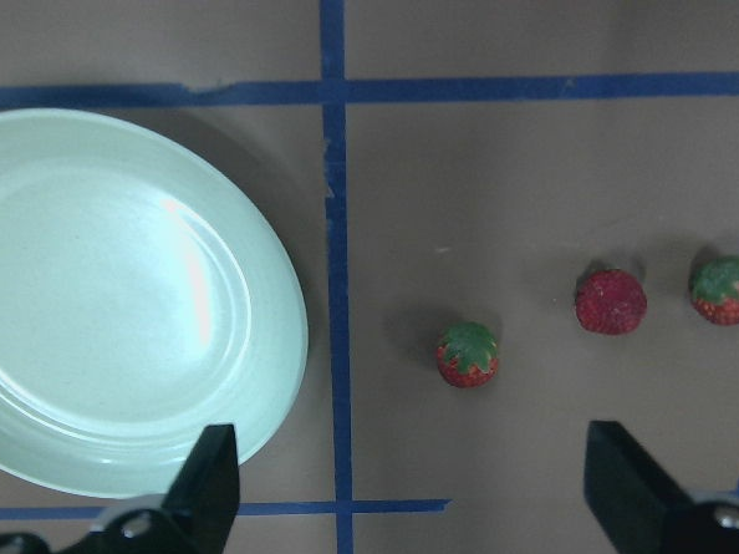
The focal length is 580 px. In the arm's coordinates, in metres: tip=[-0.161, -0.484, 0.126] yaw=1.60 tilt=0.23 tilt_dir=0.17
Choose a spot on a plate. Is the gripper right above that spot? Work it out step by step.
Plate: at (132, 311)
Where the gripper would land: (388, 263)
Offset right in the picture ≈ -0.125 m
Offset up in the picture ≈ -0.020 m
Picture right, in the arm's axes = (cos(yaw), sin(yaw)) = (cos(1.60), sin(1.60)) = (-0.029, 1.000)
Picture up, in the arm's axes = (-sin(yaw), cos(yaw)) = (-1.000, -0.029)
Move = offset right × picture right + offset up × picture up = -0.125 × (-0.029, 1.000) + (-0.020) × (-1.000, -0.029) = (0.024, -0.124) m
Target = tip + move = (-0.161, -0.484) + (0.024, -0.124) = (-0.137, -0.608) m
Distance to move = √(0.024² + (-0.124)²) = 0.126 m
Lined up (within 0.02 m)? 0.126 ≥ 0.02, so no
